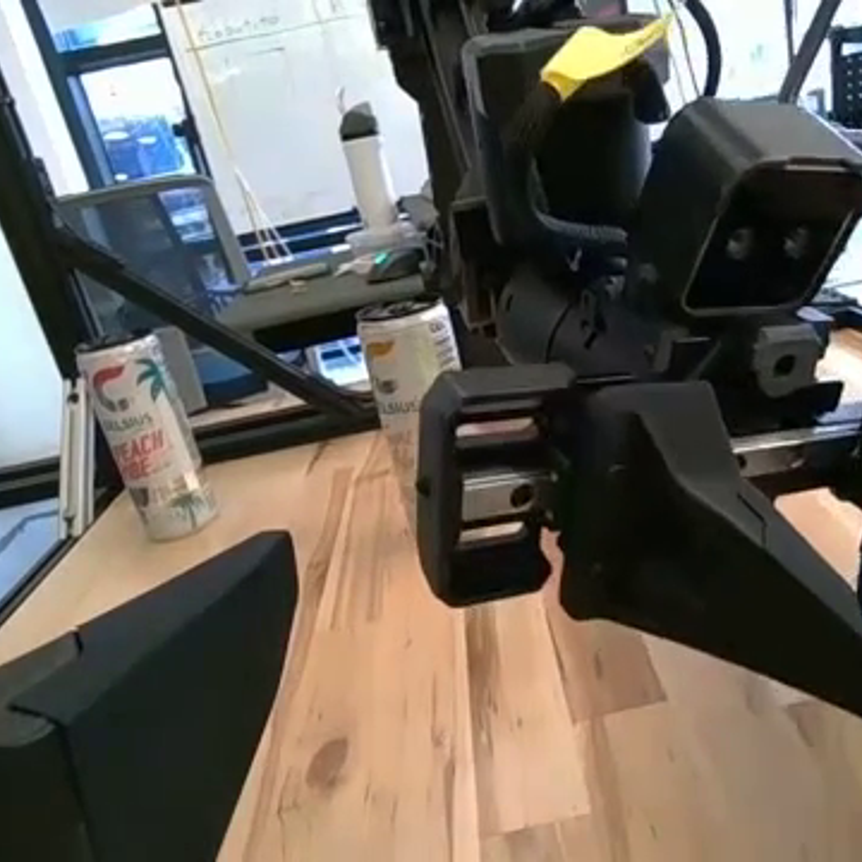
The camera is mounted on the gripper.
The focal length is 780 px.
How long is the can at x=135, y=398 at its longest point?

15.8 centimeters.

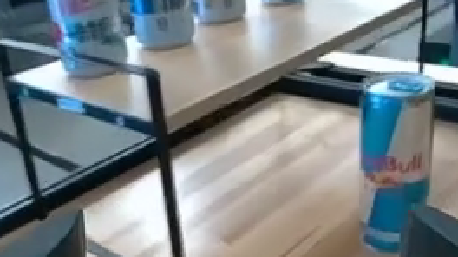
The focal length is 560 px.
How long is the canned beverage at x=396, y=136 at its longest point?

13.6 centimeters.

